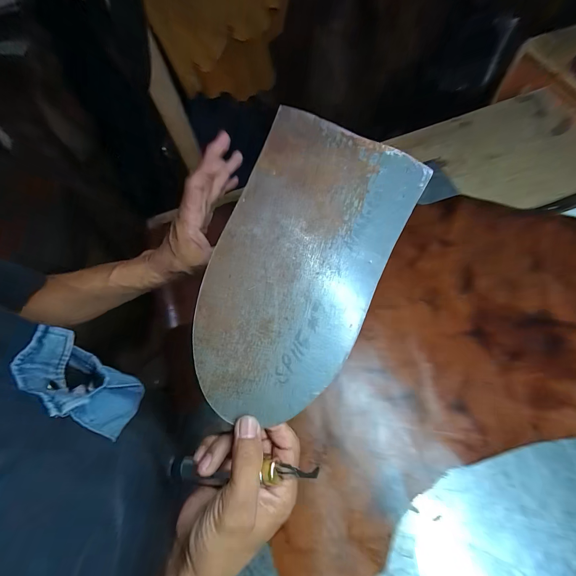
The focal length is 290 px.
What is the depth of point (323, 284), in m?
0.263
